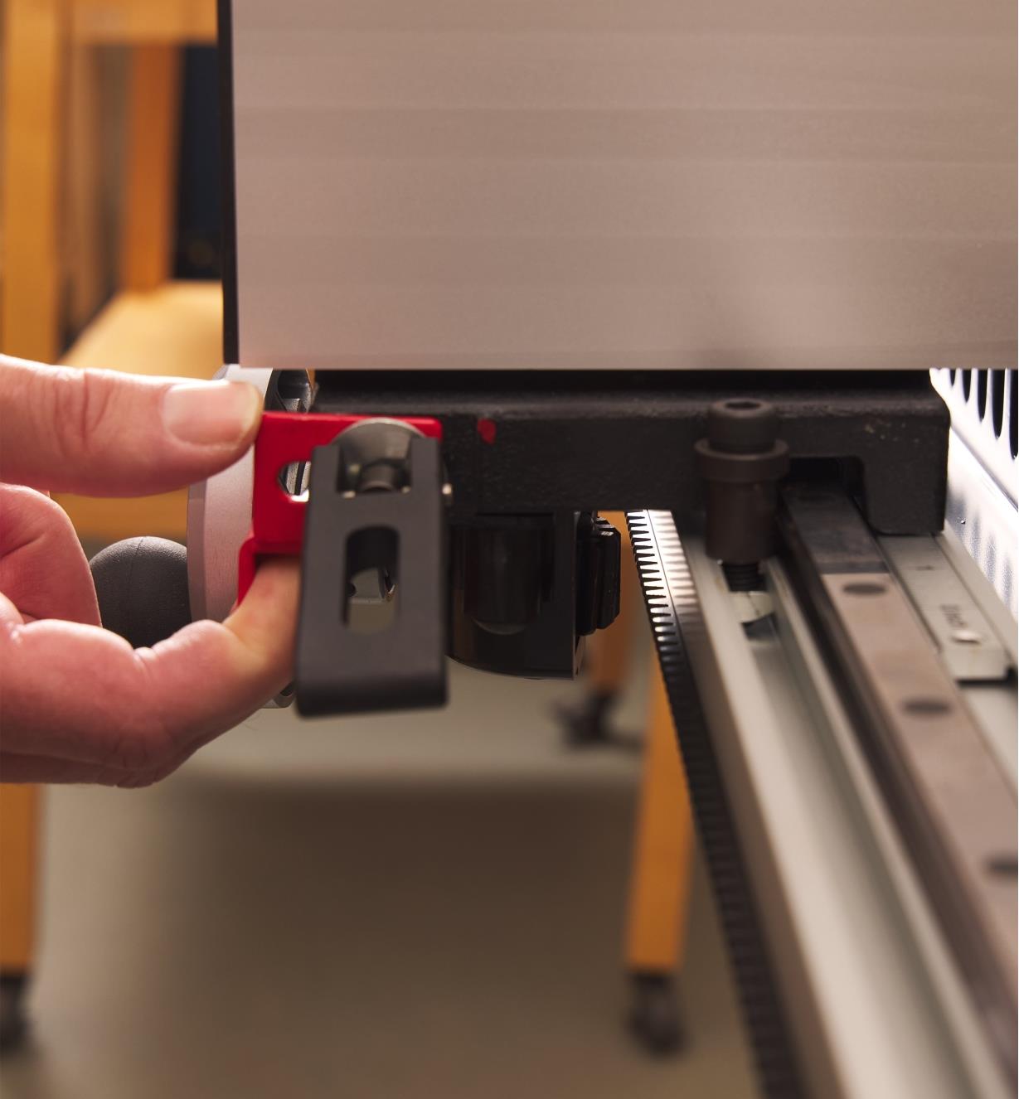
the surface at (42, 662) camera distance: 40.4cm
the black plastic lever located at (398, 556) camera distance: 34.9cm
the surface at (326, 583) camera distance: 34.4cm
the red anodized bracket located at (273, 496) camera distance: 38.5cm
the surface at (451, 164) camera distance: 39.0cm
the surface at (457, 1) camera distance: 38.1cm
